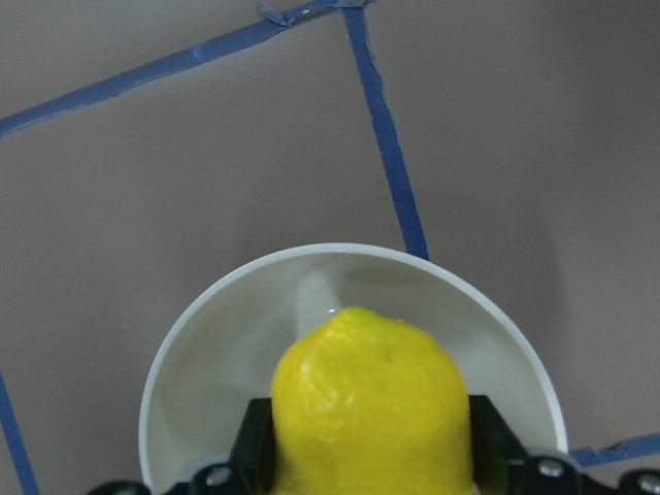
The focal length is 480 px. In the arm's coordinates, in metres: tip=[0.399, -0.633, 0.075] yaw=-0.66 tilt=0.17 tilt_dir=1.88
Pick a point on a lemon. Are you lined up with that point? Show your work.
Lemon: pixel (372, 404)
Spot straight below the gripper: (367, 421)
Offset right in the image ~ 0.003 m
Offset up in the image ~ 0.012 m
Image right, in the arm's axes = (cos(yaw), sin(yaw)) = (cos(-0.66), sin(-0.66)) = (0.790, -0.613)
Image up, in the arm's axes = (-sin(yaw), cos(yaw)) = (0.613, 0.790)
Move = offset right * image right + offset up * image up = 0.003 * (0.790, -0.613) + 0.012 * (0.613, 0.790) = (0.010, 0.008) m
Target = tip + move = (0.399, -0.633) + (0.010, 0.008) = (0.409, -0.625) m
Distance to move = sqrt(0.010**2 + 0.008**2) = 0.013 m
Lined up (within 0.02 m)? 0.013 < 0.02, so yes
